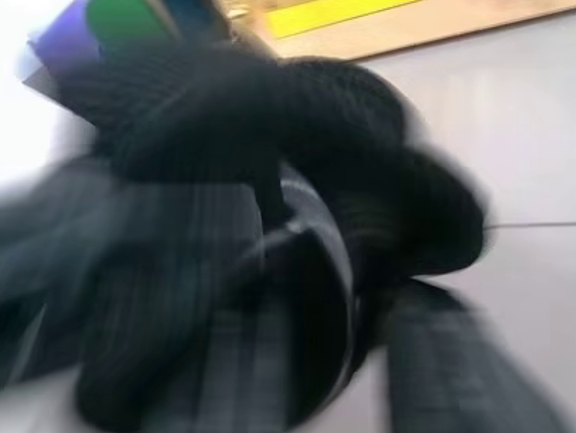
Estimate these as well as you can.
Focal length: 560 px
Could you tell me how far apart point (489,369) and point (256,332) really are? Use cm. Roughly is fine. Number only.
3
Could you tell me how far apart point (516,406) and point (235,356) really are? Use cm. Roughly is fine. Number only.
3
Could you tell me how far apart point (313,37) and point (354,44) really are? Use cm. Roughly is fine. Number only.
3
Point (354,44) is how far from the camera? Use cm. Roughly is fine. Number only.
35
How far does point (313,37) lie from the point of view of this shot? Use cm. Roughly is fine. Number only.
36
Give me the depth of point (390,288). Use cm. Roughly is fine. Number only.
8
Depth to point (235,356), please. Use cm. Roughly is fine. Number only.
6
